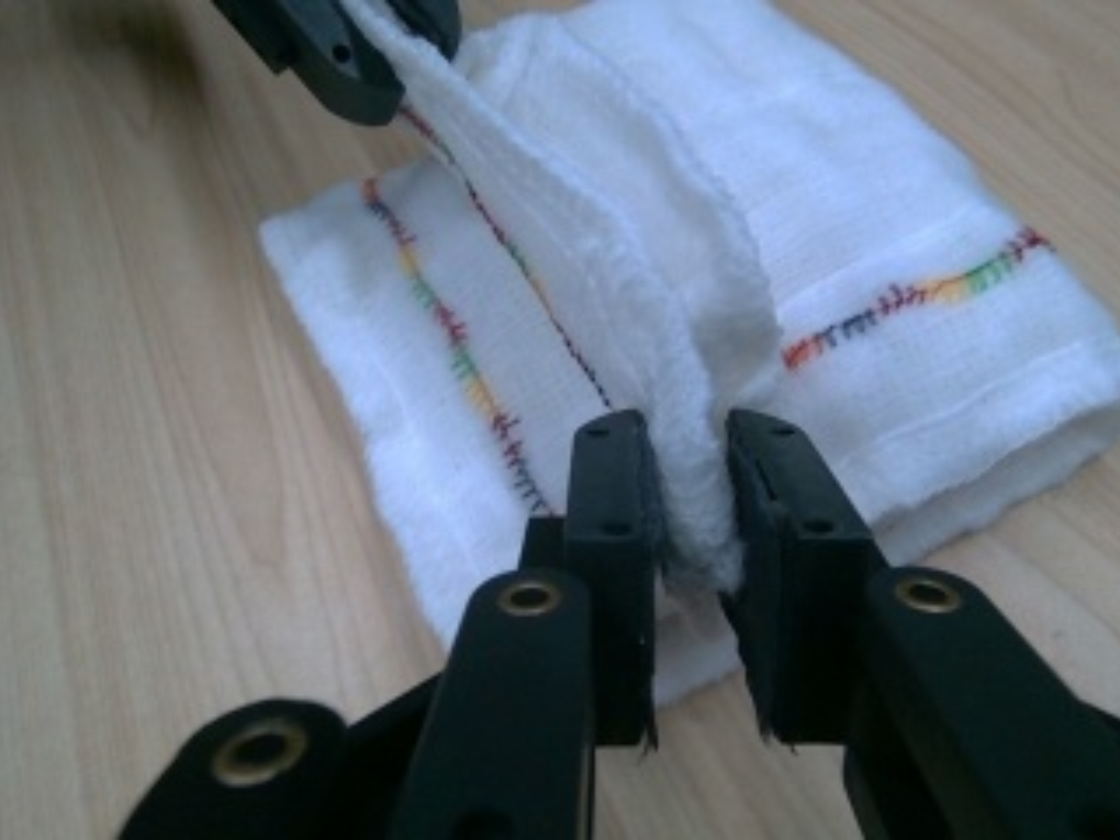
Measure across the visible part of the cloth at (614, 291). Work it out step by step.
Actual size ≈ 12.6 cm
Endpoints: (364, 434), (918, 120)
Size in pixels = √((918 - 364)² + (434 - 120)²) = 637 px
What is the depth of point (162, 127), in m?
0.212
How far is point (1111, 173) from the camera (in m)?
0.191
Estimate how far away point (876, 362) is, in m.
0.129
